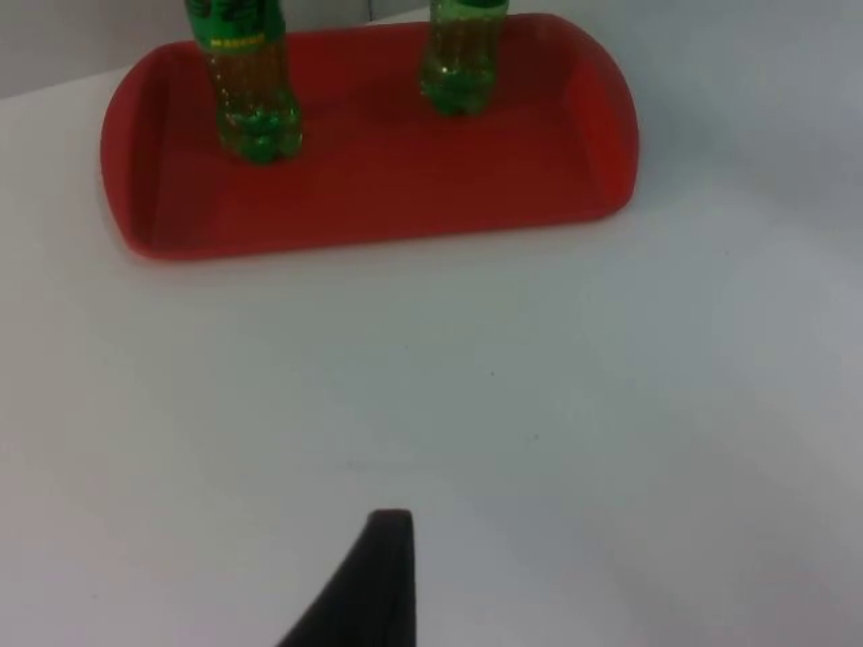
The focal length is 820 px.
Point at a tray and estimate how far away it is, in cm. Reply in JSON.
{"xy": [384, 169], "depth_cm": 60.6}
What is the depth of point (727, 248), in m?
0.556
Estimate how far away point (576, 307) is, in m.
0.523
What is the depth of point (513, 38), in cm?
70.8
